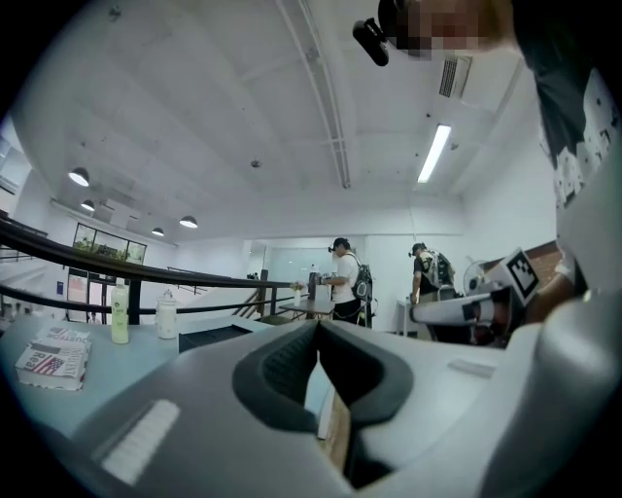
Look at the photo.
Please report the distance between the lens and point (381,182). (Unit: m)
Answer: 3.237 metres, roughly.
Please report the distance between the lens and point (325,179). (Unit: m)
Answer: 3.537 metres, roughly.
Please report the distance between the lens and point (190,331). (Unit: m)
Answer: 0.516 metres, roughly.
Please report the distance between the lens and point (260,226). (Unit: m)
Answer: 3.881 metres, roughly.
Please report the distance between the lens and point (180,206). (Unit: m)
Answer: 3.993 metres, roughly.
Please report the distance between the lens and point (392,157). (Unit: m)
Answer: 2.439 metres, roughly.
